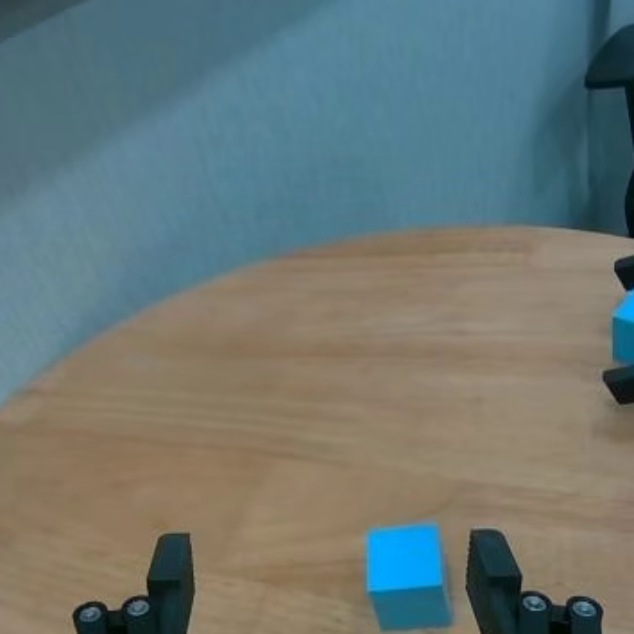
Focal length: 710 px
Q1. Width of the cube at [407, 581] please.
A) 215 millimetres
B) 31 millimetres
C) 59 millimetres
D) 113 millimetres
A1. B

